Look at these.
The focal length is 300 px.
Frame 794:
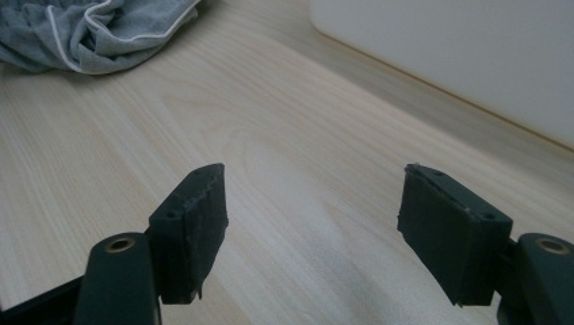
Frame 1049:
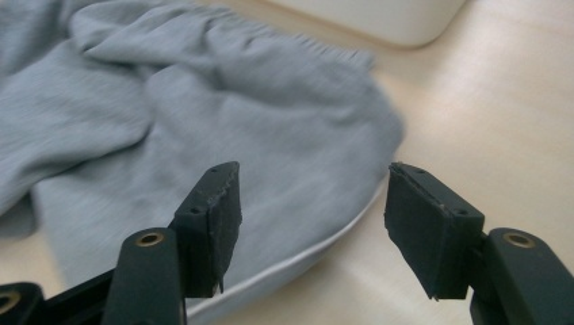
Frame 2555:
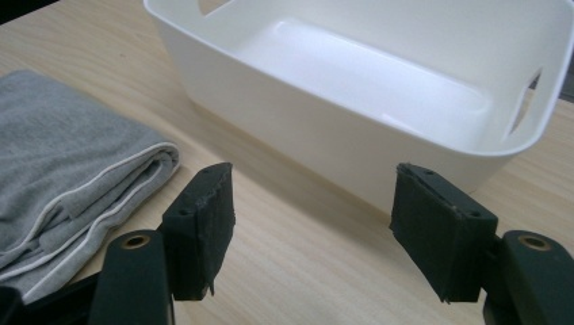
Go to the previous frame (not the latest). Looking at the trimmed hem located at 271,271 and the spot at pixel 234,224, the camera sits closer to the spot at pixel 234,224.
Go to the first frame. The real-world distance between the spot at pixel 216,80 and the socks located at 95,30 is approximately 10.3 centimeters.
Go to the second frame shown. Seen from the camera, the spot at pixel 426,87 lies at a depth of 22.6 centimeters.
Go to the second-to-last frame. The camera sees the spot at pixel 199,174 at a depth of 19.7 centimeters.
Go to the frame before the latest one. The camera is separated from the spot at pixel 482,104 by 21.3 centimeters.
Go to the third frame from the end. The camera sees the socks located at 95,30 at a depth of 23.4 centimeters.
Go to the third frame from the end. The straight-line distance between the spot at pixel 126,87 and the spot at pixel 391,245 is 23.6 centimeters.
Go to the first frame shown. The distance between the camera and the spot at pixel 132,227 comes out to 16.7 centimeters.
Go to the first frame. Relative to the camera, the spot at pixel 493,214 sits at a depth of 6.8 centimeters.
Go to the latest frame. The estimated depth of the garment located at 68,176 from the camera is 20.7 centimeters.
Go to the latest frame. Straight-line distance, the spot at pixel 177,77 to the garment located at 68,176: 15.3 centimeters.
